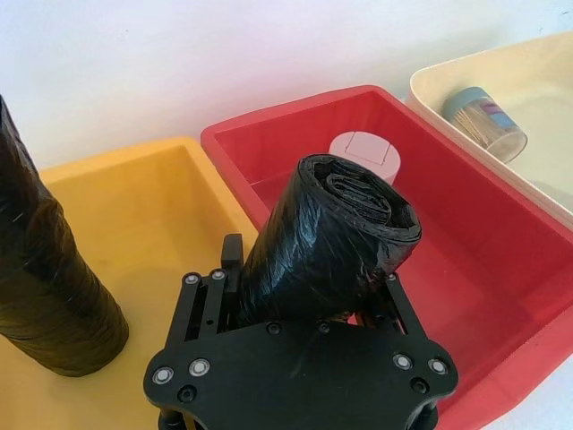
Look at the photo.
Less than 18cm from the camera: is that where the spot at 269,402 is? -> yes
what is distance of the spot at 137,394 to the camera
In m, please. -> approx. 0.201m
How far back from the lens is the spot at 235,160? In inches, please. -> approx. 11.9in
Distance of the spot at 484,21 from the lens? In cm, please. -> approx. 46.5cm
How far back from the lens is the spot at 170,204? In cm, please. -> approx. 28.3cm
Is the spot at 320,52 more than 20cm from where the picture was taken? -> yes
